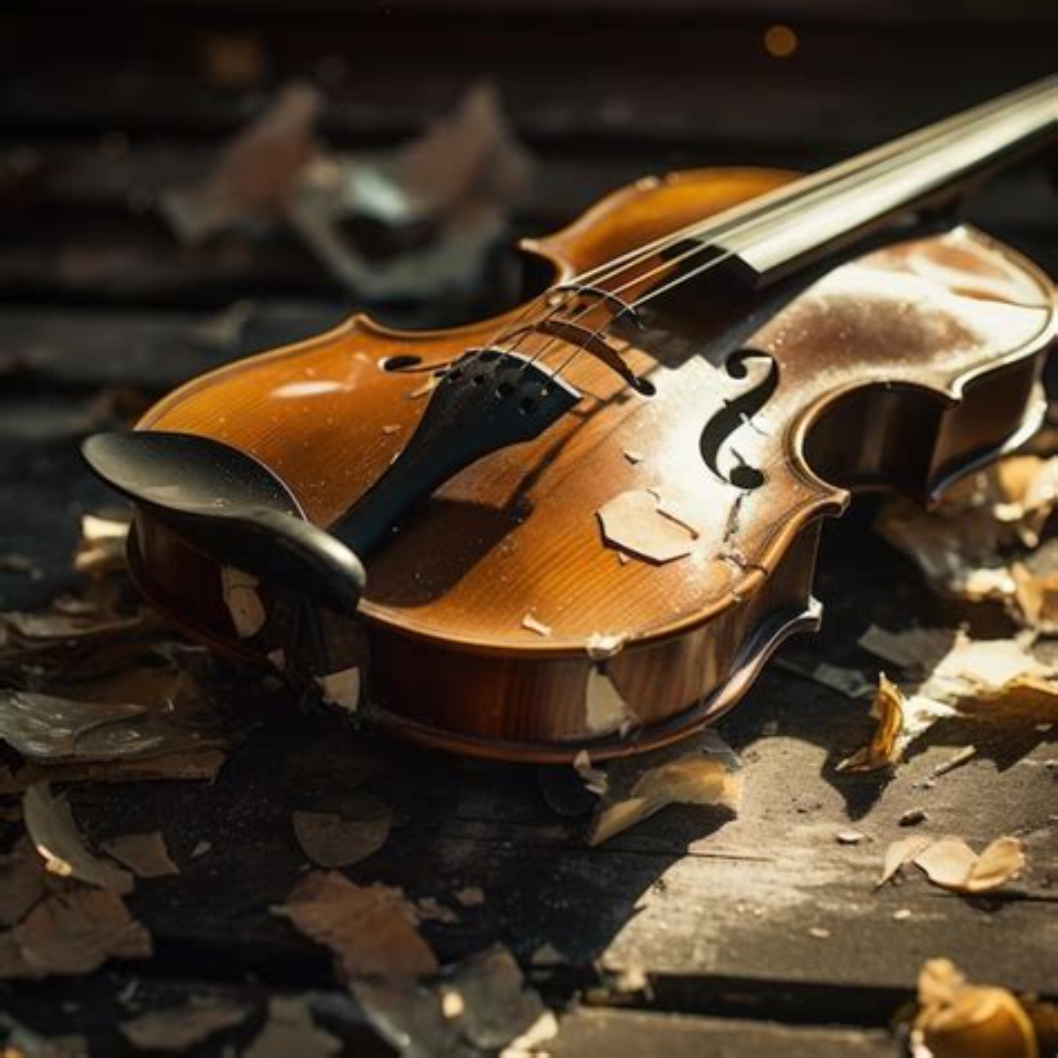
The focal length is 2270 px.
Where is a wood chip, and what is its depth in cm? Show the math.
Position in the image: (360, 927)
Opposite edges: (293, 889), (436, 969)
Size in the image = sqrt((436 - 293)**2 + (969 - 889)**2) = 164 px
Physical size ~ 5.2 cm
Distance = focal length * physical size / size in the image = 2270 * 5.2 / 164 = 72.0 cm
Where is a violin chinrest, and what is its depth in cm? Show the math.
Position in the image: (228, 510)
Opposite edges: (97, 434), (362, 590)
Size in the image = sqrt((362 - 97)**2 + (590 - 434)**2) = 308 px
Physical size ~ 9.7 cm
Distance = focal length * physical size / size in the image = 2270 * 9.7 / 308 = 71.5 cm
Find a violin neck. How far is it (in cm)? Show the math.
Position in the image: (885, 184)
Opposite edges: (719, 251), (1054, 108)
Size in the image = sqrt((1054 - 719)**2 + (251 - 108)**2) = 364 px
Physical size ~ 14.4 cm
Distance = focal length * physical size / size in the image = 2270 * 14.4 / 364 = 89.8 cm
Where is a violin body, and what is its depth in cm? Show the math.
Position in the image: (699, 445)
Opposite edges: (184, 626), (1047, 338)
Size in the image = sqrt((1047 - 184)**2 + (626 - 338)**2) = 910 px
Physical size ~ 30.7 cm
Distance = focal length * physical size / size in the image = 2270 * 30.7 / 910 = 76.6 cm
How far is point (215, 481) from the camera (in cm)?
73.0
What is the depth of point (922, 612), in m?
0.876
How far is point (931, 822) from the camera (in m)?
0.777
